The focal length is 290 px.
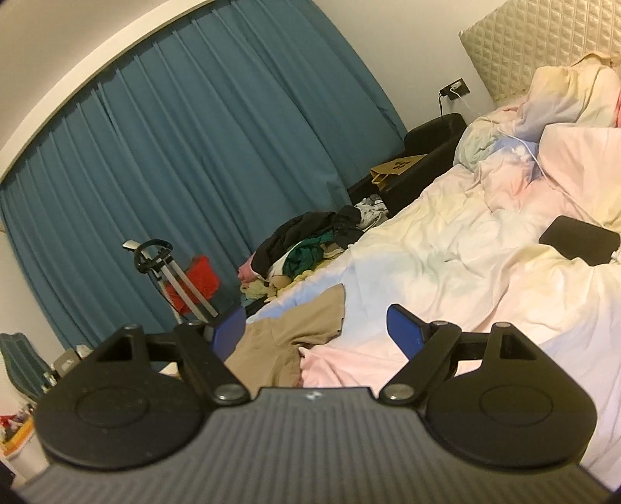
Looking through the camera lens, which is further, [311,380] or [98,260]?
[98,260]

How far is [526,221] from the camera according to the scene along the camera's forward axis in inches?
16.02

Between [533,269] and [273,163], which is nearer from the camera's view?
[533,269]

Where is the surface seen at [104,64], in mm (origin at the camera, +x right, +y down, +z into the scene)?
(-1533, -1272, 1333)

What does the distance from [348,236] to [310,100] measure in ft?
3.538

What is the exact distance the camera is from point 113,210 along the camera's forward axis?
161.2cm

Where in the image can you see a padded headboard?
(543, 43)

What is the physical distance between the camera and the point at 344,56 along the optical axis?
6.141ft

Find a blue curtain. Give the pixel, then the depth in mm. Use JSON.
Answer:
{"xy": [194, 175], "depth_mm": 1730}

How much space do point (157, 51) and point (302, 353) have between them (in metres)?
2.225

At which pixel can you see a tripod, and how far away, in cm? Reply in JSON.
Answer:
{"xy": [171, 279], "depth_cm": 123.9}

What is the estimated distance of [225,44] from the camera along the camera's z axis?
1.649 metres

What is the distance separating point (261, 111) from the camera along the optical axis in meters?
1.766

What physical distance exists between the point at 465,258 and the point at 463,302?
103mm

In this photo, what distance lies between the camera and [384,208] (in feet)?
5.176

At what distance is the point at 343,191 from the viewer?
1906 millimetres

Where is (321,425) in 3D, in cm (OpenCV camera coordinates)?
(0.1, 3.4, 4.6)

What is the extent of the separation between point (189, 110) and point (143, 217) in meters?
0.785

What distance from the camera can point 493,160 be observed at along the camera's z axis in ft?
1.955

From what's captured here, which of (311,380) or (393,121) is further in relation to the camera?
(393,121)
